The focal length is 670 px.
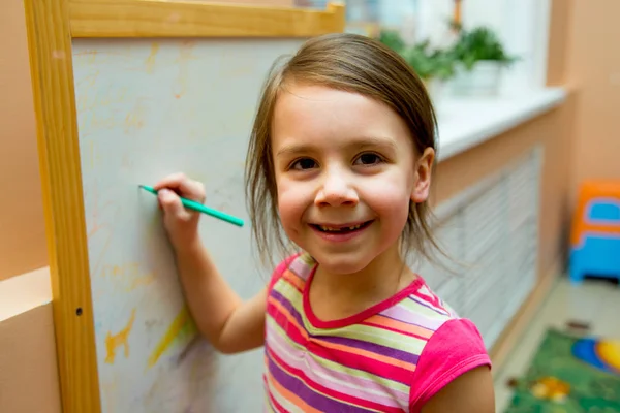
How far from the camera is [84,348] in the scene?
0.71 meters

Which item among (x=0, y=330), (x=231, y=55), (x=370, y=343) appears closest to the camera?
(x=0, y=330)

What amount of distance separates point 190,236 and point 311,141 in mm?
238

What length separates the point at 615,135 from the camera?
2.83 m

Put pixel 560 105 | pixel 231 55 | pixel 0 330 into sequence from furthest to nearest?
pixel 560 105 → pixel 231 55 → pixel 0 330

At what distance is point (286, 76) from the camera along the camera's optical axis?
732mm

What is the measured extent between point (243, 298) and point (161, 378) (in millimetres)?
197

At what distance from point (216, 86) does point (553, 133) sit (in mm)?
2029

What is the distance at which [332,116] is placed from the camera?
673mm

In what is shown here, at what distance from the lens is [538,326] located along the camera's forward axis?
2.37 m

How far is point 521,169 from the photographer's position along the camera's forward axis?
2.20 m

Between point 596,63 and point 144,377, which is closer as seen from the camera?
point 144,377

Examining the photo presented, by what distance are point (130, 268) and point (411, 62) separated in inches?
49.4

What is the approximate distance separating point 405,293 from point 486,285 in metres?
1.22

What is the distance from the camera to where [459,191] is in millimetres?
1648

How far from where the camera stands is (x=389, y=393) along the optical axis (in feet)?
2.36

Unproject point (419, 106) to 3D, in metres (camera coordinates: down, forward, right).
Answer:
(-0.11, 0.74, 0.12)

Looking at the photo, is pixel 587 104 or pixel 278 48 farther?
pixel 587 104

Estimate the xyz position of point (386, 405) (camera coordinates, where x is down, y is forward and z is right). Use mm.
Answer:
(211, 717, 82)

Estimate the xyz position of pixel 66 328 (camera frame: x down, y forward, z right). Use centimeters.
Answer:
(12, 68, -25)

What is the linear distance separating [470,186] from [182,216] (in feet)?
3.55

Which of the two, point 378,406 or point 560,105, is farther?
point 560,105

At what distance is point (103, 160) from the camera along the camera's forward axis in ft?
2.33
